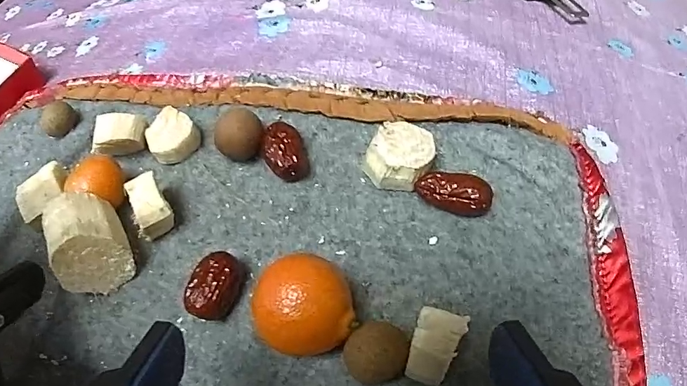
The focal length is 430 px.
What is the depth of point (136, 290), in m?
0.170
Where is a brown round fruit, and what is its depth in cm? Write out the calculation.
Location: (376, 350)
Edges: (367, 384), (383, 321)
Size in pixels = √((383 − 367)² + (384 − 321)²) = 65 px
Actual size ≈ 2.1 cm
Distance = focal length × actual size ÷ size in pixels = 430 × 2.1 ÷ 65 = 13.9 cm
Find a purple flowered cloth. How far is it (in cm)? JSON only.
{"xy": [641, 81], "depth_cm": 22.6}
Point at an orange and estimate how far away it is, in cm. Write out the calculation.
Location: (302, 309)
Edges: (290, 253), (312, 355)
Size in pixels = √((312 − 290)² + (355 − 253)²) = 104 px
Actual size ≈ 3.4 cm
Distance = focal length × actual size ÷ size in pixels = 430 × 3.4 ÷ 104 = 14.1 cm
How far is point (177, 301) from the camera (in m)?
0.166
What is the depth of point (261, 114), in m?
0.215
